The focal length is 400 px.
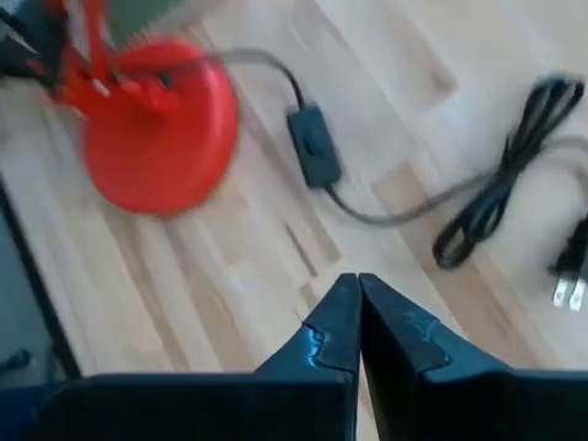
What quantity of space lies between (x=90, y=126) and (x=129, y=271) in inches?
5.19

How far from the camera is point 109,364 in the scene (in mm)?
365

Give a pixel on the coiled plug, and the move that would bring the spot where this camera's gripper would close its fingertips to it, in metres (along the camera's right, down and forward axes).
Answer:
(571, 276), offset (0.146, 0.014, 0.114)

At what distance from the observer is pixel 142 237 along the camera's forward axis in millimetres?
358

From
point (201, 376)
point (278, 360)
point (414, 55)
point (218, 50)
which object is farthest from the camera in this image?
point (218, 50)

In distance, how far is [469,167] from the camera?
25.1 centimetres

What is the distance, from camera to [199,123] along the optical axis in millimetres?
310

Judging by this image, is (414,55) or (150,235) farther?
(150,235)

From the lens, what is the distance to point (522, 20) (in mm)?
241

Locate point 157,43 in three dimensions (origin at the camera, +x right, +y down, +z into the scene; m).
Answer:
(-0.115, -0.150, 0.343)

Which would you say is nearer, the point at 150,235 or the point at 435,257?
the point at 435,257

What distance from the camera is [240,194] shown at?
31.8cm

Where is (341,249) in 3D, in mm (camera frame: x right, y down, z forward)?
(34, 21, 283)

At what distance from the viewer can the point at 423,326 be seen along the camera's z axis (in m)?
0.071

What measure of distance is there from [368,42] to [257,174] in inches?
4.98

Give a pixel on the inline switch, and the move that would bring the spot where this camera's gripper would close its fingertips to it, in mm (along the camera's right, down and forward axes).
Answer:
(314, 145), offset (-4, -72, 173)

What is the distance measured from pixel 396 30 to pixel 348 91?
53mm

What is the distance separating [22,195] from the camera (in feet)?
1.378

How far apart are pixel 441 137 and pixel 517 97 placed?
5.2cm
